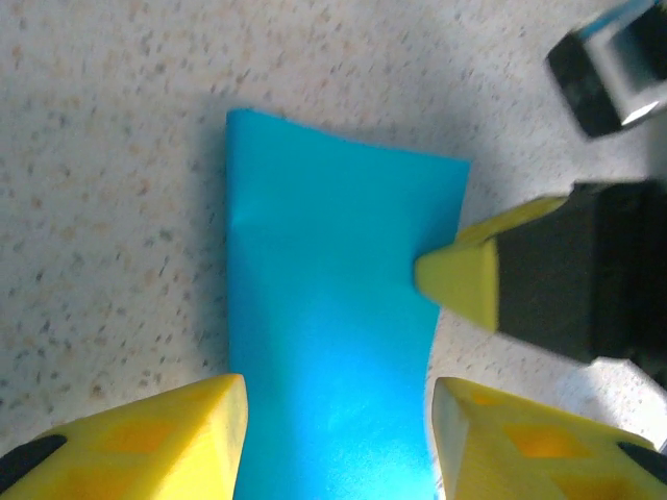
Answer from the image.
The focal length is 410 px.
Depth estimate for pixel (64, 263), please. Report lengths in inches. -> 4.7 inches.
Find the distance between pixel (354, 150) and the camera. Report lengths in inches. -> 6.6 inches.
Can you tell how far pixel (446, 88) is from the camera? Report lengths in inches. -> 9.0 inches.
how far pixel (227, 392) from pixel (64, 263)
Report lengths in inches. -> 2.9 inches.
